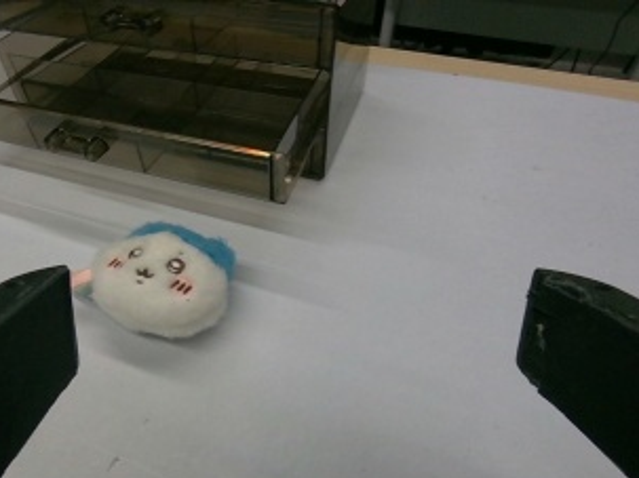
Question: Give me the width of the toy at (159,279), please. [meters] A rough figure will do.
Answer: Looks like 0.04 meters.

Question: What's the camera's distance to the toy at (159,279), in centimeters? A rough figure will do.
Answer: Somewhere near 19 centimeters.

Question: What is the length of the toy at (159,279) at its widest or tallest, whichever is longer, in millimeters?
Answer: I make the toy at (159,279) about 62 millimeters.

